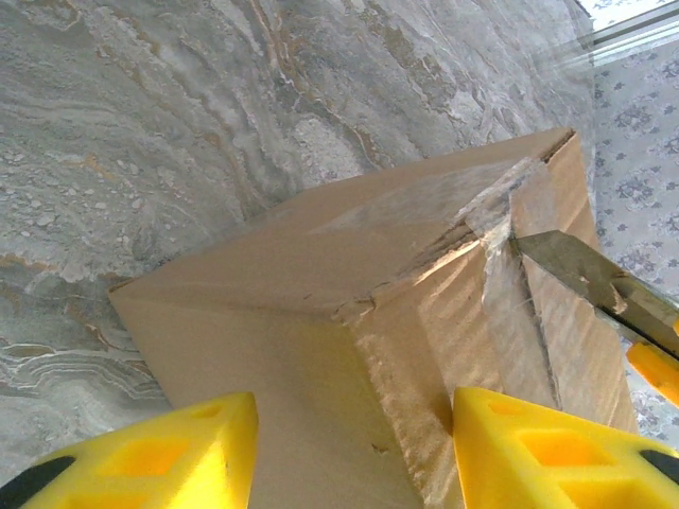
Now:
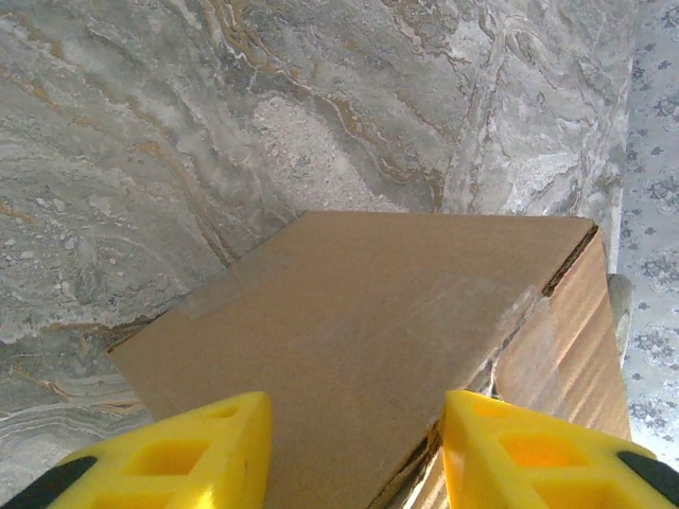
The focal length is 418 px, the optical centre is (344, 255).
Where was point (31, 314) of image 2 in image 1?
[93, 259]
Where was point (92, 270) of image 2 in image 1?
[150, 231]
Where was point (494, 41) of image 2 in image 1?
[484, 111]
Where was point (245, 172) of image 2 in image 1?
[284, 174]
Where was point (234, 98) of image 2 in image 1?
[282, 112]
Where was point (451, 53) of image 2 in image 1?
[451, 113]
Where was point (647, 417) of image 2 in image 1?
hidden
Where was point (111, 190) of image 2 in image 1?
[177, 165]
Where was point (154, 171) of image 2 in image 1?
[212, 157]
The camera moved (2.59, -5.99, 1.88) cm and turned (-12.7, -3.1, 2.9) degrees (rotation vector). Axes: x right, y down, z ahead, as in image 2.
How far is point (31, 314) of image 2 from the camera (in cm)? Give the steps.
Match in image 1: (93, 259)
Lens distortion: small
With the camera's turn undone = (93, 259) rotated by (12.7, 3.1, -2.9) degrees = (117, 179)
Shift in y = 179 - 314 = -135 px
Pixels from centre = 179 - 255 = -76 px
Depth = (focal length * move down - pixels from centre * move ahead) / shift = (418 * (-5.99) - (-76) * 1.88) / (-135) = (-2503.82 - (-142.88)) / (-135) = -2360.94 / (-135) = 17.5 cm
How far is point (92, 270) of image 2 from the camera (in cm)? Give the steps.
Match in image 1: (150, 231)
Lens distortion: small
With the camera's turn undone = (150, 231) rotated by (12.7, 3.1, -2.9) degrees = (167, 147)
Shift in y = 147 - 270 = -123 px
Pixels from centre = 147 - 255 = -108 px
Depth = (focal length * move down - pixels from centre * move ahead) / shift = (418 * (-5.99) - (-108) * 1.88) / (-123) = (-2503.82 - (-203.04)) / (-123) = -2300.78 / (-123) = 18.7 cm
